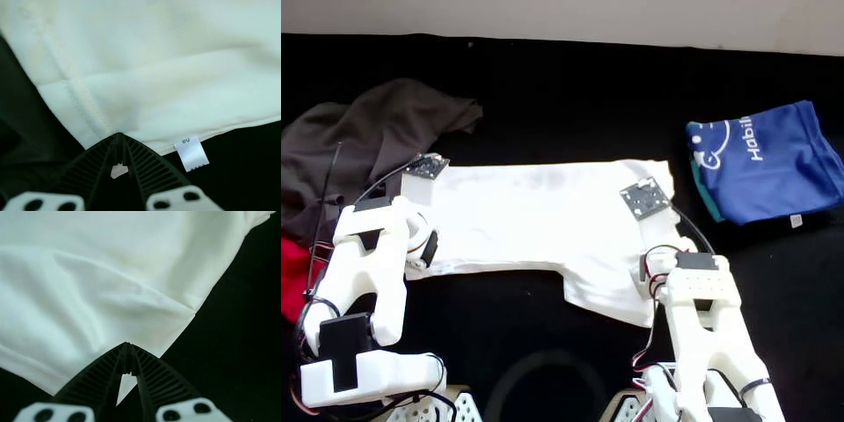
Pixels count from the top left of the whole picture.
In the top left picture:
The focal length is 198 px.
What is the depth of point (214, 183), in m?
0.149
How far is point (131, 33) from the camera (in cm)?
13.2
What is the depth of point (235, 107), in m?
0.145
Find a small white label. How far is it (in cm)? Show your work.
Location: (191, 151)
Edges: (180, 159), (203, 148)
Span in pixels = √((203 - 180)² + (159 - 148)²) = 25 px
Actual span ≈ 1.8 cm
Distance = focal length × actual span / span in pixels = 198 × 1.8 / 25 = 14.3 cm
